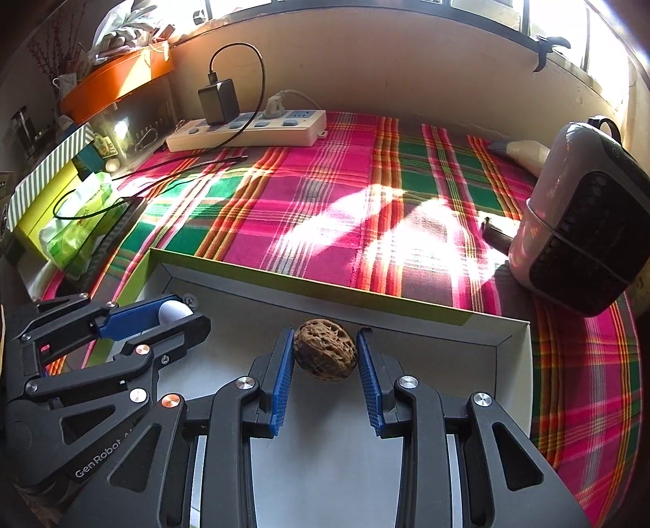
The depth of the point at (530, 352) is 8.8cm.
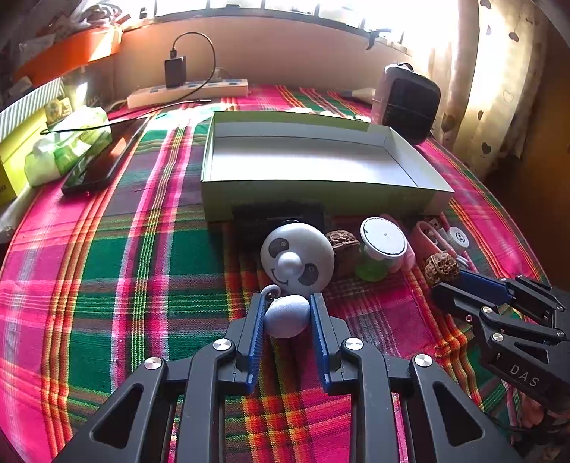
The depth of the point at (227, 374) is 6.4cm.
